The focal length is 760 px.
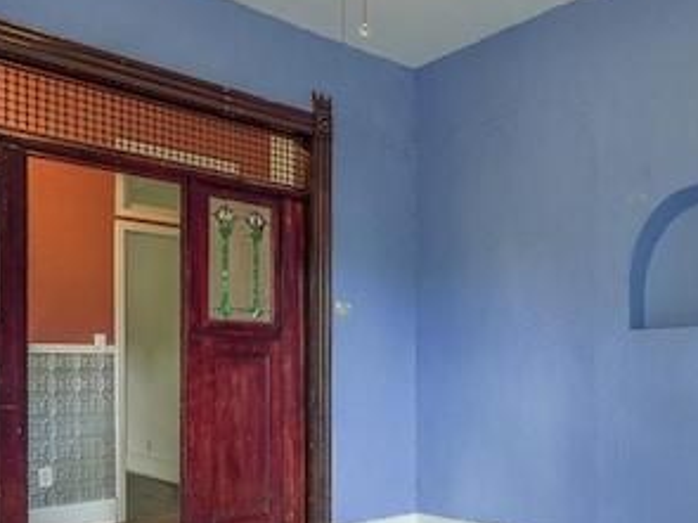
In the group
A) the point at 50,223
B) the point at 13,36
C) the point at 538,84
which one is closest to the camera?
the point at 13,36

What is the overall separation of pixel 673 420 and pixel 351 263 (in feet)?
6.89

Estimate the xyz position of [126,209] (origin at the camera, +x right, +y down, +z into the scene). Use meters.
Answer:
(-1.62, -0.38, 6.01)

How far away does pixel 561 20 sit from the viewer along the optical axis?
408 centimetres

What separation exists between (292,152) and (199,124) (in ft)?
1.94

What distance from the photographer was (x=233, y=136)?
4285 millimetres

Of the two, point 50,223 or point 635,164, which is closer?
point 635,164

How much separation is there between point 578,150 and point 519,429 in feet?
5.22

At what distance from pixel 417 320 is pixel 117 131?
83.2 inches

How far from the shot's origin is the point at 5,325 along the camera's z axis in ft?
11.6

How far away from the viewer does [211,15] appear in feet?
13.8

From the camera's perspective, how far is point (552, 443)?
13.1 feet

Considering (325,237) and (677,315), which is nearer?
(677,315)

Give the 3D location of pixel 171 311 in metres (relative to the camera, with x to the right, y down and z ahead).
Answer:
(-1.52, 0.45, 6.99)

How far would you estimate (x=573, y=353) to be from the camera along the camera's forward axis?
3.91m

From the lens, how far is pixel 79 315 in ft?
18.4

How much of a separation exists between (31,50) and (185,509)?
229 cm

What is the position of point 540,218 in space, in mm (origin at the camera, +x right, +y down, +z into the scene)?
(1085, -238, 4145)

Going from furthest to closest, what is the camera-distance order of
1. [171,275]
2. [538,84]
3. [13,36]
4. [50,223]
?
[171,275]
[50,223]
[538,84]
[13,36]

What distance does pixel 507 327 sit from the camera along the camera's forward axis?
429 centimetres

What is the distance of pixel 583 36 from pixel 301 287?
2119mm

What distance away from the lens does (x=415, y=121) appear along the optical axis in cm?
505

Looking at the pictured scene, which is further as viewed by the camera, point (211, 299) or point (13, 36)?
point (211, 299)
